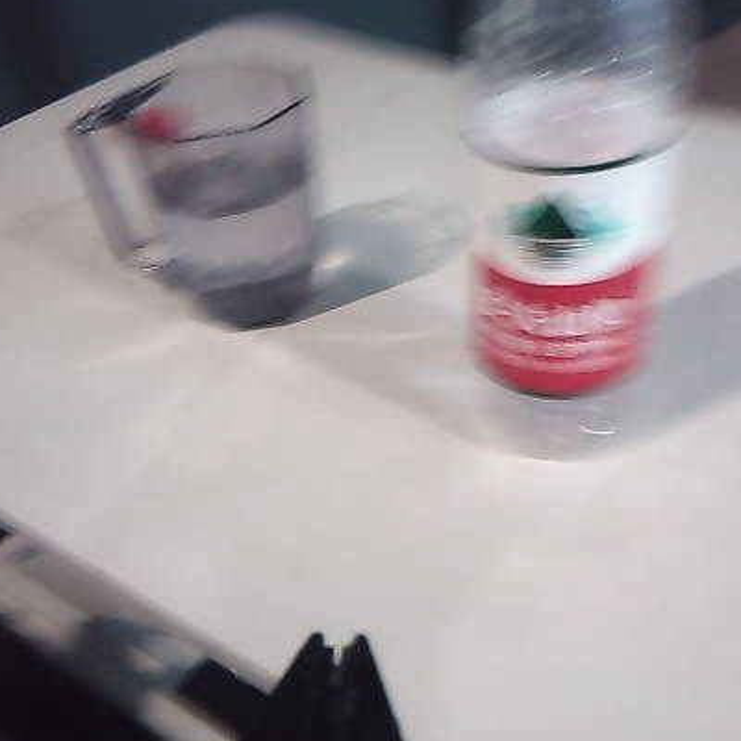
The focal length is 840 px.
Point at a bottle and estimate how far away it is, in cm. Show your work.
Location: (582, 178)
Endpoints: (469, 144), (672, 149)
Apparent span = √((672 - 469)² + (149 - 144)²) = 203 px
Physical span ≈ 6.1 cm
Depth = focal length × physical span / apparent span = 840 × 6.1 / 203 = 25.2 cm
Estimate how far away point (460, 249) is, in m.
0.449
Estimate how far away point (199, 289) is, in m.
0.396
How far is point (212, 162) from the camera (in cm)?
34.2
